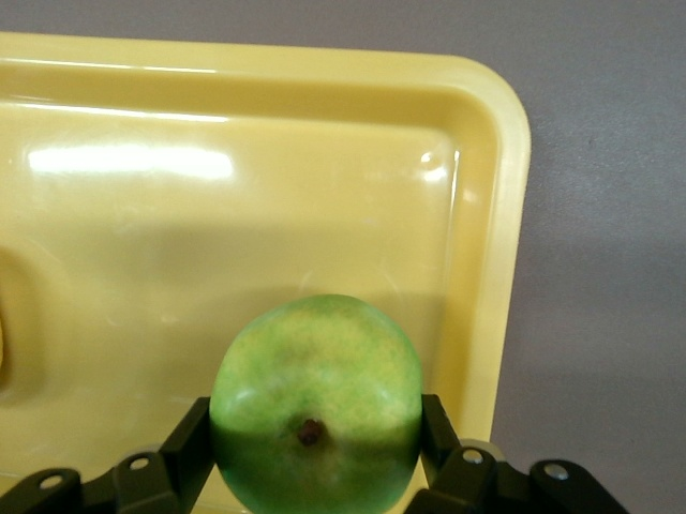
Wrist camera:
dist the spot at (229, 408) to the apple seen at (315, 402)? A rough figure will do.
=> 0.03 m
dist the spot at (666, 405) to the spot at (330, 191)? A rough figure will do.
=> 0.20 m
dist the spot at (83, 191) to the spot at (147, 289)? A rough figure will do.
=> 0.06 m
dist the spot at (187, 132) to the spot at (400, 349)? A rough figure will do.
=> 0.15 m
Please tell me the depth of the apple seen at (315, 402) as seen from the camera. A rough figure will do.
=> 0.13 m
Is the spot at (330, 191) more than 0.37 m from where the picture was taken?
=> no
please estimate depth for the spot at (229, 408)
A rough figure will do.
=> 0.13 m
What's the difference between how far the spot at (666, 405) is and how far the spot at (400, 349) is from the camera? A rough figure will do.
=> 0.06 m
